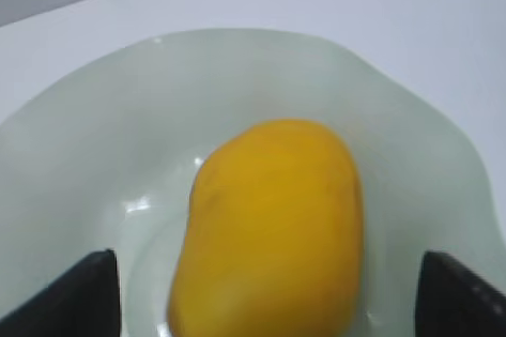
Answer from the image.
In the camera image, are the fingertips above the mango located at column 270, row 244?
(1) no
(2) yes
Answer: 1
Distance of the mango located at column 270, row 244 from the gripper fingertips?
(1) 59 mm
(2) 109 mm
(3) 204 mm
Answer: 1
